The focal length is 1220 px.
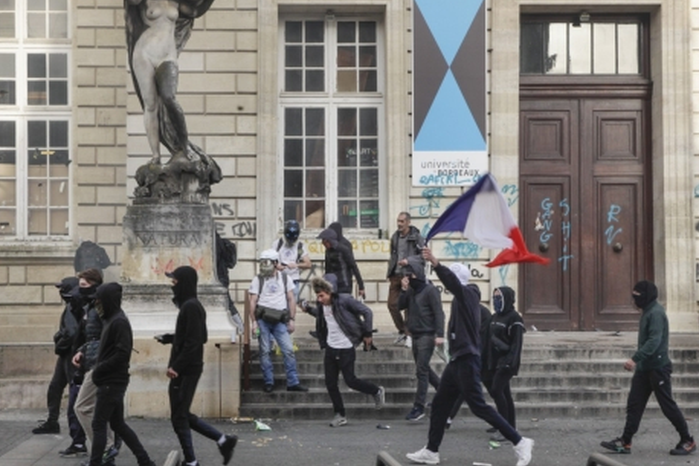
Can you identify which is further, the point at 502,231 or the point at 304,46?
the point at 304,46

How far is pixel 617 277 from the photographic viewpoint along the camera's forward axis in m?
20.2

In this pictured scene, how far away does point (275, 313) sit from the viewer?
14719mm

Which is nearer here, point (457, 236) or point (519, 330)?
point (519, 330)

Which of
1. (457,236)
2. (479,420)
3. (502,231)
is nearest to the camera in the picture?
(502,231)

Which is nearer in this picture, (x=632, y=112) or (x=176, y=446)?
(x=176, y=446)

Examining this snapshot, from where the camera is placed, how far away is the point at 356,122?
20.2 m

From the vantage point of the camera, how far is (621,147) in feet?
66.6

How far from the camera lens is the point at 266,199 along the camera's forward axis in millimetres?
19543

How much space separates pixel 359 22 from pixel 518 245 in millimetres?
8943

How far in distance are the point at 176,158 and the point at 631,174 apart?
852 centimetres

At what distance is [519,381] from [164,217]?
492 centimetres

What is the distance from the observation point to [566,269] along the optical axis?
20.1m

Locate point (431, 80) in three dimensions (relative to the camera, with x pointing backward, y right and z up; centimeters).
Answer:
(-1962, 131, 245)

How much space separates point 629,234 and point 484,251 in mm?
2602

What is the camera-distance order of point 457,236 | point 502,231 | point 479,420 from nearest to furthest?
point 502,231 → point 479,420 → point 457,236

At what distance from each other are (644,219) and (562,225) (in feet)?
4.50

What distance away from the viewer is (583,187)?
2017 cm

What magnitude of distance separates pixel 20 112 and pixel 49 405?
8.28m

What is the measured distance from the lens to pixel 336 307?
549 inches

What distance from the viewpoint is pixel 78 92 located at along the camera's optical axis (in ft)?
65.1

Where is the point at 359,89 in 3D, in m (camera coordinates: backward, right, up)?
(-20.28, 0.16, 2.38)

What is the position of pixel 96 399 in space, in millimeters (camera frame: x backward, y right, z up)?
(-10264, -2122, -1398)
